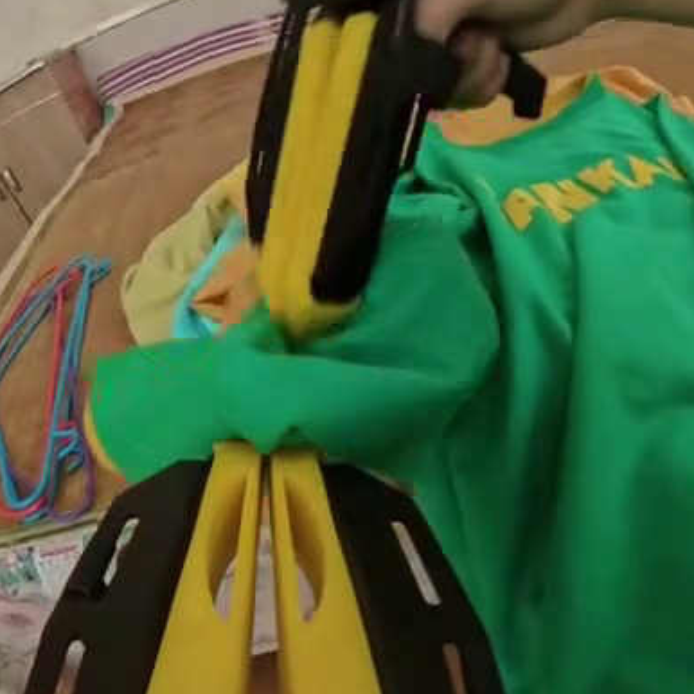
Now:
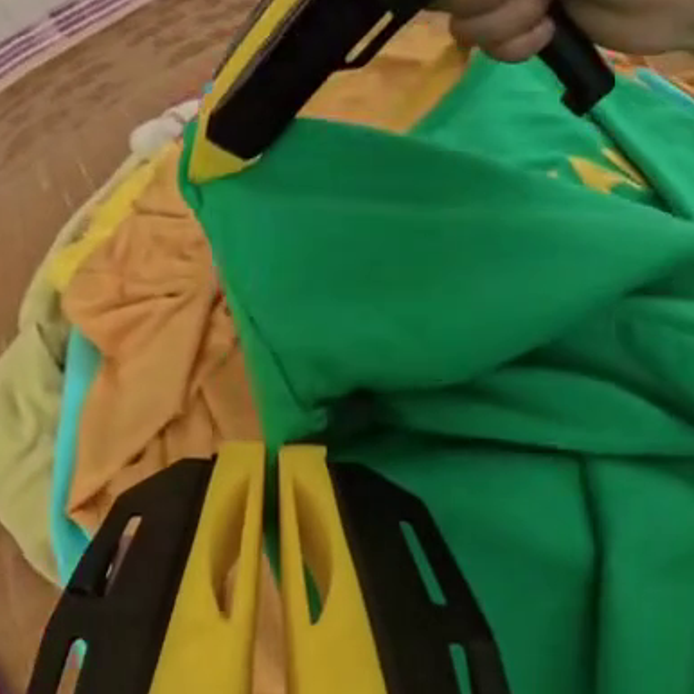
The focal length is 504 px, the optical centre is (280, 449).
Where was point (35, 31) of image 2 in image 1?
[251, 27]
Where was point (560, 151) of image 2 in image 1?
[622, 154]
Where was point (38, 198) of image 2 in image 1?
[226, 149]
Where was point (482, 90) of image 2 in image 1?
[582, 114]
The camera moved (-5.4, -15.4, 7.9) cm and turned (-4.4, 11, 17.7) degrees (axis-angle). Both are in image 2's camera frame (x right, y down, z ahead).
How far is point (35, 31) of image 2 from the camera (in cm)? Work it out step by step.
In image 1: (251, 27)
Lens distortion: too large to triangulate
Depth by eye ≈ 119.6 cm
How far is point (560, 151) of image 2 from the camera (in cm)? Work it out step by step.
In image 1: (622, 154)
Lens distortion: too large to triangulate
Depth by eye ≈ 28.1 cm
